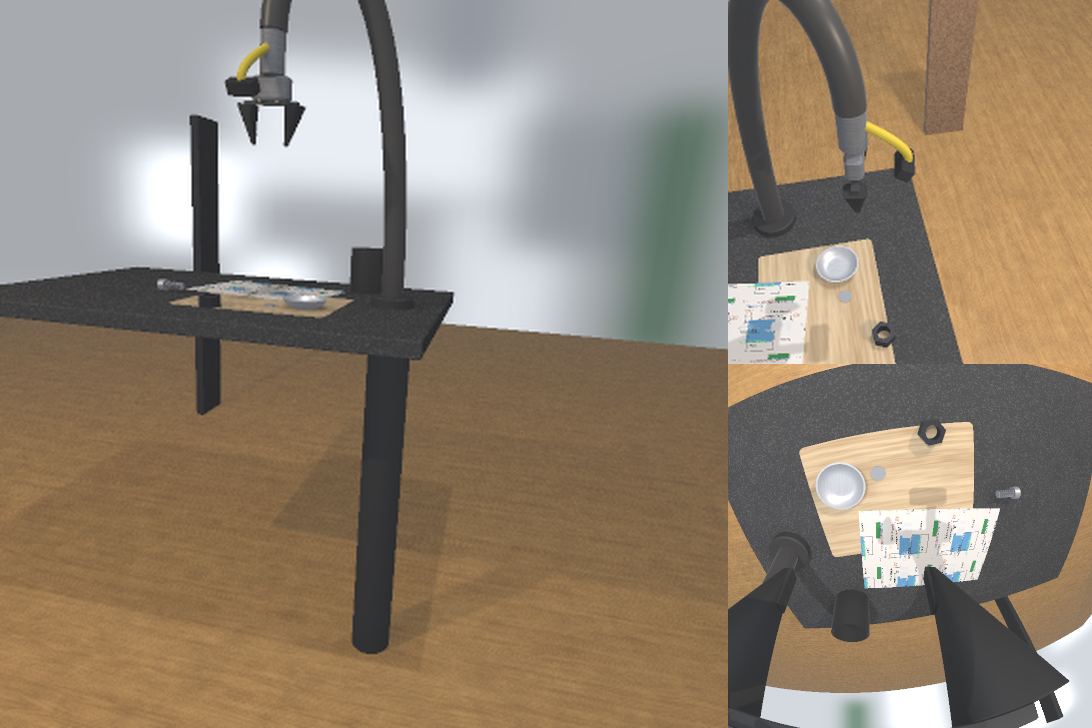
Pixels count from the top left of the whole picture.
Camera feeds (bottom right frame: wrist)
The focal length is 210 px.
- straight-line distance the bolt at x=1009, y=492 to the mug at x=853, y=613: 0.42 m
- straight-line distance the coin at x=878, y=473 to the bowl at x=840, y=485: 0.07 m
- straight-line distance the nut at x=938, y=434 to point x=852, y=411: 0.14 m
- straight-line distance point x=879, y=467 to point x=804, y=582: 0.33 m
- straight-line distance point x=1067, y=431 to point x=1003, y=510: 0.25 m
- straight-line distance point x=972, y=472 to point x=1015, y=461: 0.10 m
